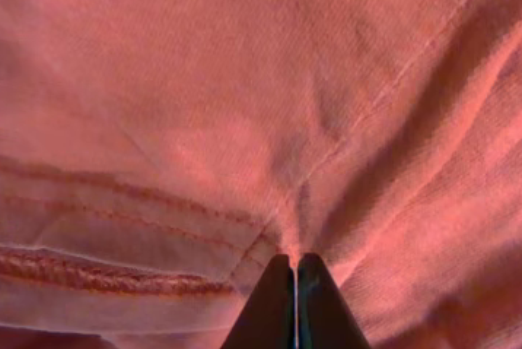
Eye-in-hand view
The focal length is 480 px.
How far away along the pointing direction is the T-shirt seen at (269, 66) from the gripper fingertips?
1.7cm
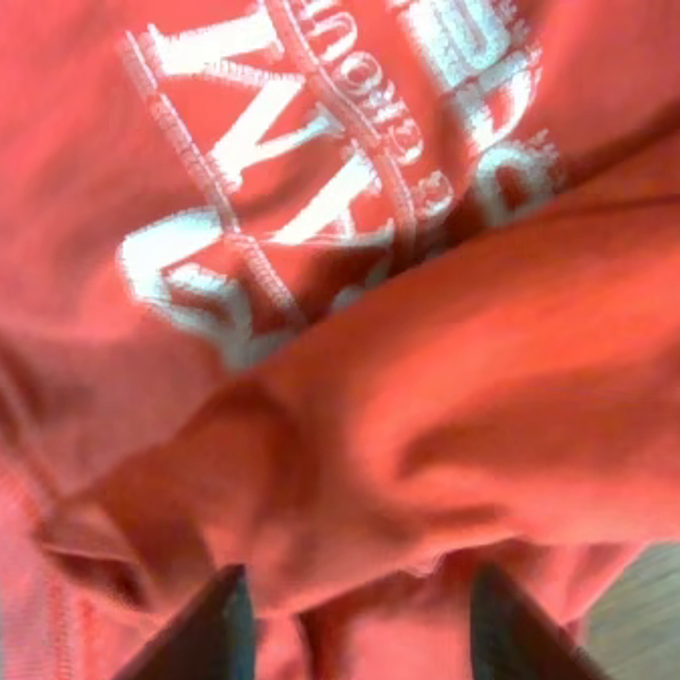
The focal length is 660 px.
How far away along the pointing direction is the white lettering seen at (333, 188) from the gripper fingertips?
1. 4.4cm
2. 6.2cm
2
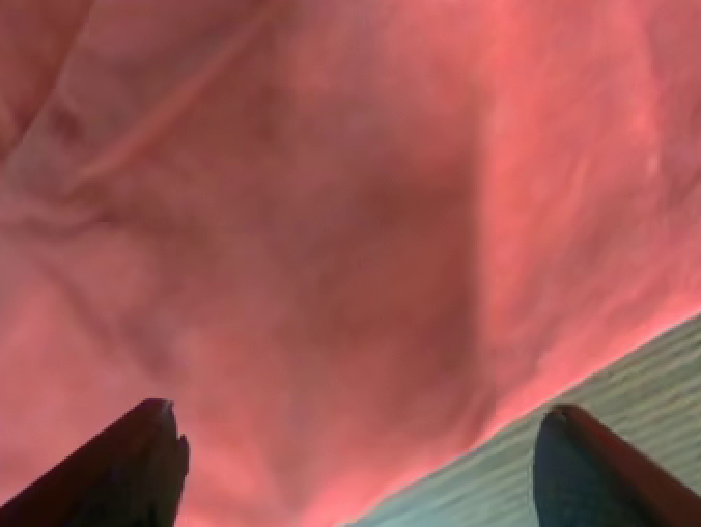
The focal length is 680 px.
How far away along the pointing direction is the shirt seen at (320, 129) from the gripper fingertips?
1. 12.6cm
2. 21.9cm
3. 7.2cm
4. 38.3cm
3
